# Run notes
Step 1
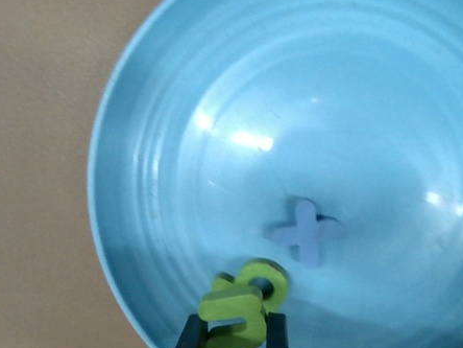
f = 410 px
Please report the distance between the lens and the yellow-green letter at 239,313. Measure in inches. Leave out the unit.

5.9

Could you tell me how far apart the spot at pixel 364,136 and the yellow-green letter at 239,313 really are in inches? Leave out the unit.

3.6

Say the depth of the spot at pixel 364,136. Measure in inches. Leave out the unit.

6.9

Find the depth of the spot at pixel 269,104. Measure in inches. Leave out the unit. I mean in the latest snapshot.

7.1

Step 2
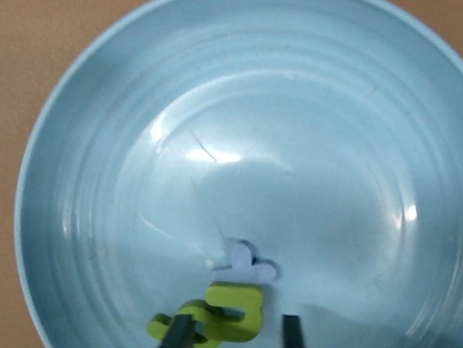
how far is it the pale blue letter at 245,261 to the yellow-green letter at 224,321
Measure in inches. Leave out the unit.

1.1

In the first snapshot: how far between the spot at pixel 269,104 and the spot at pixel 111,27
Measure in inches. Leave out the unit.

3.2

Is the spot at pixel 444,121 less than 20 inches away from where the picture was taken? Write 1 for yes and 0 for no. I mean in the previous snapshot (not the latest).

1

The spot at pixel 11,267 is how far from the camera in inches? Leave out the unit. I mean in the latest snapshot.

7.7

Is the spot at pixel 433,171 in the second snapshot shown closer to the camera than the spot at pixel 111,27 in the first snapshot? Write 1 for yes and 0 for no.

1

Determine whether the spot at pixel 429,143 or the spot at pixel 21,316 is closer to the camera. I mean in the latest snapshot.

spot at pixel 429,143

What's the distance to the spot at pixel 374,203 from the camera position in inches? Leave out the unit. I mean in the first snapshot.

6.9

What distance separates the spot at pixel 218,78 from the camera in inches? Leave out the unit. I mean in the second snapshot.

7.0

